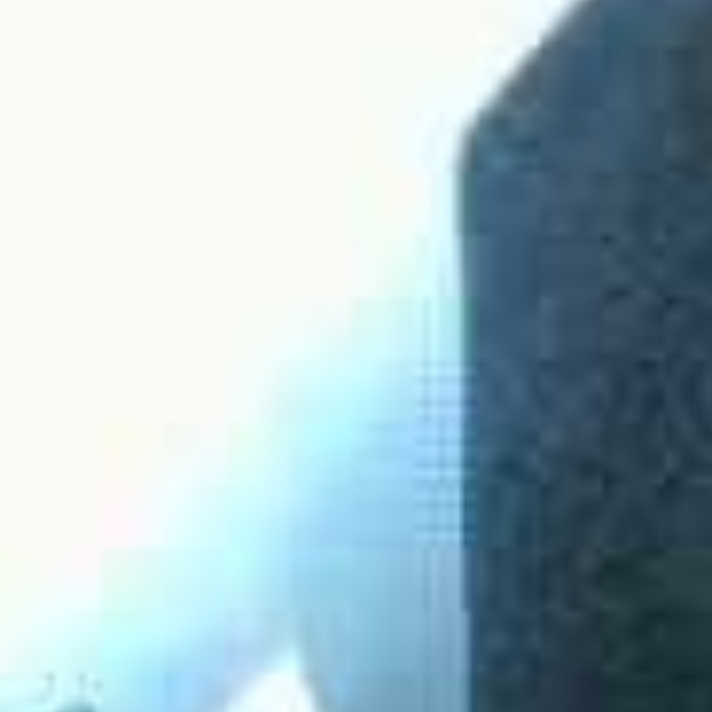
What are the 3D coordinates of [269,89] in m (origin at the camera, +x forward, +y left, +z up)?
(0.211, 0.009, 0.029)

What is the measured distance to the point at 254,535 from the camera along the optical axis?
0.204m

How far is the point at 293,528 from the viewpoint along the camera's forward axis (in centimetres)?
20.6

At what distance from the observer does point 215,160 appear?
20.7 centimetres

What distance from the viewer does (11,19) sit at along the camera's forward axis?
0.198 meters

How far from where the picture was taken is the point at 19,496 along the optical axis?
19.2 cm

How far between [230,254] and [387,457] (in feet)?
0.095

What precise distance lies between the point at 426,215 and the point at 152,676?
0.062m

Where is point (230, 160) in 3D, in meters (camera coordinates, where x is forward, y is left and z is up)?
(0.208, 0.014, 0.021)

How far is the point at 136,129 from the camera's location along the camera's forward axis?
7.99 inches

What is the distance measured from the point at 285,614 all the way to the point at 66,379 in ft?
0.116

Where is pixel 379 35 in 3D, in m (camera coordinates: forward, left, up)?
(0.219, -0.003, 0.037)

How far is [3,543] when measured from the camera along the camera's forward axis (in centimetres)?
19.1

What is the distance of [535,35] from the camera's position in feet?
0.750

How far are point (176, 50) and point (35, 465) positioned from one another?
4.8 centimetres

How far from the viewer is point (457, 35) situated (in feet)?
0.734
